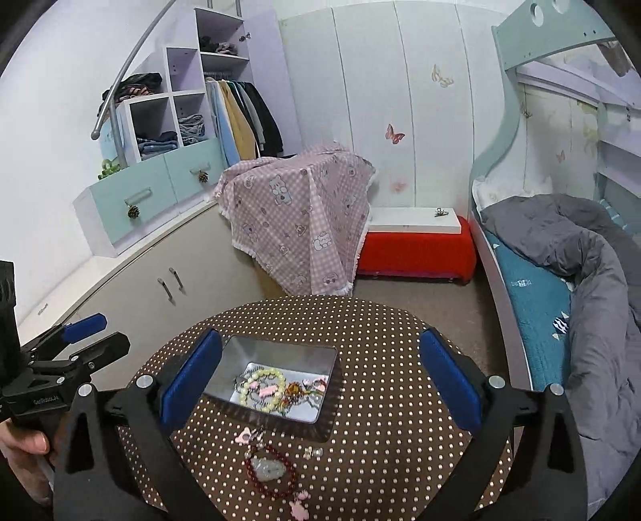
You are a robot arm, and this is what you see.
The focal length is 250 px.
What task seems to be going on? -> Putting jewelry into a container
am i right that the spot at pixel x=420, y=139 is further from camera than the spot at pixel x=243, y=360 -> yes
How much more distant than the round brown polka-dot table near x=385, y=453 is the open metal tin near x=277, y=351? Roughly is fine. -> 4 inches
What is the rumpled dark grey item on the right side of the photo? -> A blanket or duvet
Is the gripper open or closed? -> The gripper is open, with its jaws spread wide apart.
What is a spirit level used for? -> It is used to check whether a surface is perfectly horizontal or vertical.
